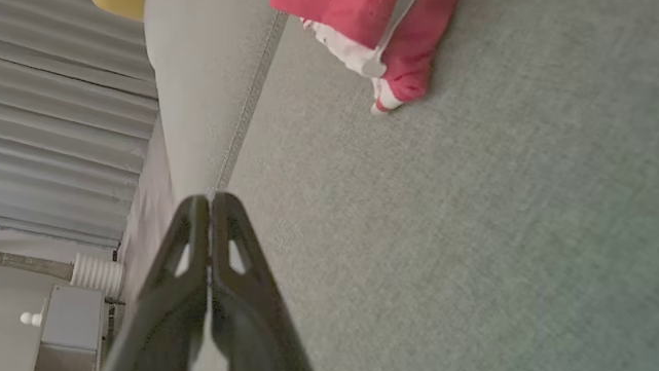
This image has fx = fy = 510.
[INFO] the surface at <562, 206> vs the surface at <24, 291> nearer camera: The surface at <562, 206>.
[INFO] the surface at <562, 206> → the surface at <607, 70> length: 3.7 centimeters.
[INFO] camera-to-surface at <519, 256> distance: 15.9 centimeters.
